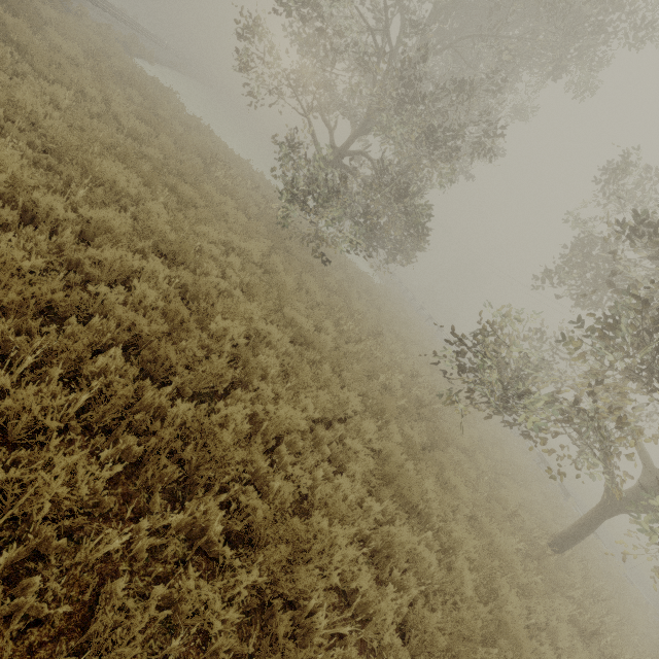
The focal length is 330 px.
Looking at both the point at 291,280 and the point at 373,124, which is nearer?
the point at 291,280

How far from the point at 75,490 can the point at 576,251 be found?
46.9 ft

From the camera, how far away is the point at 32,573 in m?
2.21

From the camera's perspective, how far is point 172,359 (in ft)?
12.8

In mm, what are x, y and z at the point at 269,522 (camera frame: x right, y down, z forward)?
(-623, 1996, 3406)

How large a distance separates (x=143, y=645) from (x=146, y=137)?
11130 mm

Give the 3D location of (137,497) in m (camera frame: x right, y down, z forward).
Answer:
(-1.68, 1.47, 2.88)

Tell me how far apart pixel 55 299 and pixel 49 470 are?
5.29 ft

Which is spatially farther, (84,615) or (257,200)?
(257,200)

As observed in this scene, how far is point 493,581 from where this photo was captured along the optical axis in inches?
218

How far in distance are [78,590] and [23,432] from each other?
1292 millimetres

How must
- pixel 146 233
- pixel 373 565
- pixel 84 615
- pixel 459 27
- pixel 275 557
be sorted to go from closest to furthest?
pixel 84 615 < pixel 275 557 < pixel 373 565 < pixel 146 233 < pixel 459 27

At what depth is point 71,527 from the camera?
2426 millimetres

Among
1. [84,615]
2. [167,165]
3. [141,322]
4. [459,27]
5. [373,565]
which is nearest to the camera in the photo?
[84,615]

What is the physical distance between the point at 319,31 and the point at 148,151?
25.2 ft

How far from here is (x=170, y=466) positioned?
120 inches

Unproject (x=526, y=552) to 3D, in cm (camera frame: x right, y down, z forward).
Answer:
(527, 596, 881)

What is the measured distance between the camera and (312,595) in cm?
328

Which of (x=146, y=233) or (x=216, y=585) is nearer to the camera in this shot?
(x=216, y=585)

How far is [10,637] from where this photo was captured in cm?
196

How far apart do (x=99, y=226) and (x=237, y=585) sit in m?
5.05

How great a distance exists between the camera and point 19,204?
161 inches

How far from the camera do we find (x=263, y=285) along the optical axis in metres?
7.48
